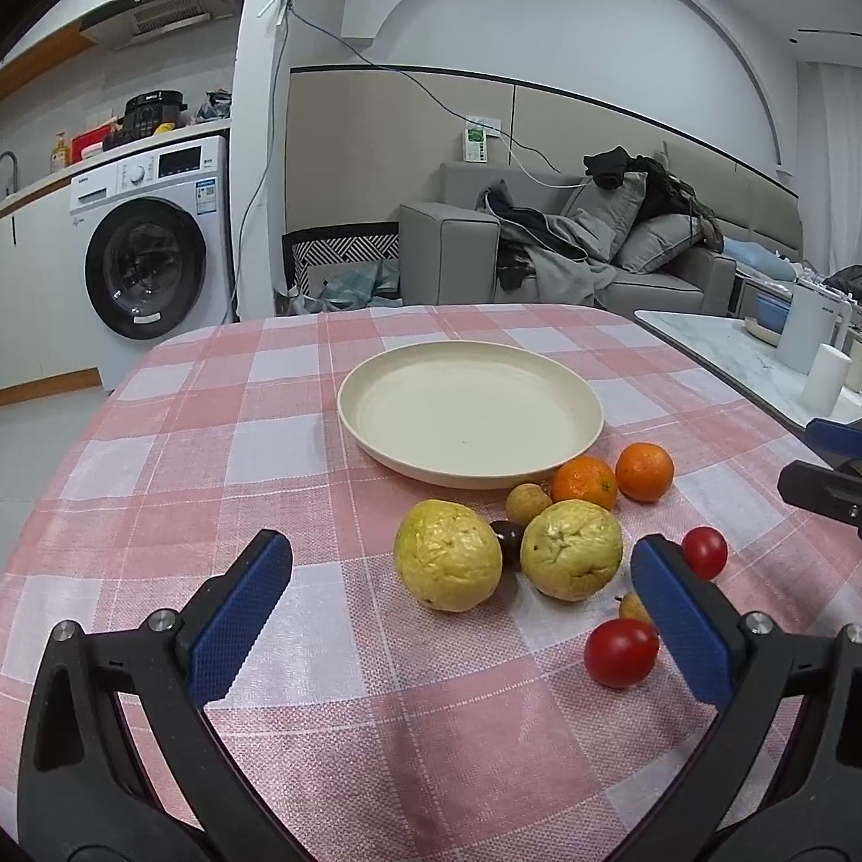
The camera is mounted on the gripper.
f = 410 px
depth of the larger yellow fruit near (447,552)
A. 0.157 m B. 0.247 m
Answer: A
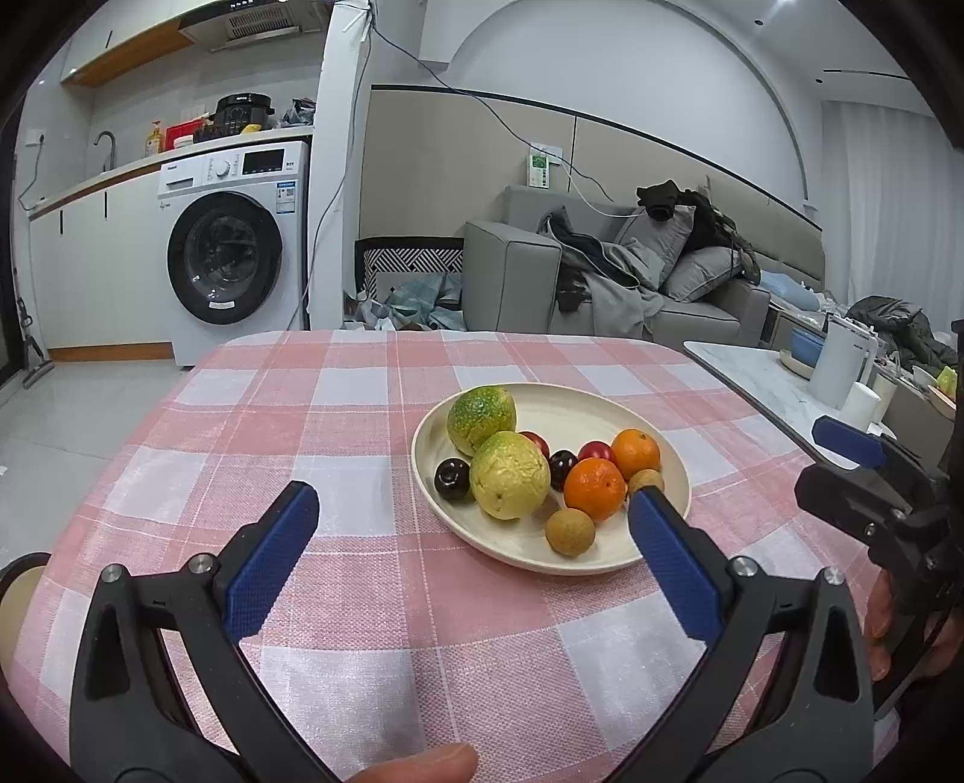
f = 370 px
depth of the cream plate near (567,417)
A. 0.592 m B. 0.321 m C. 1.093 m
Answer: B
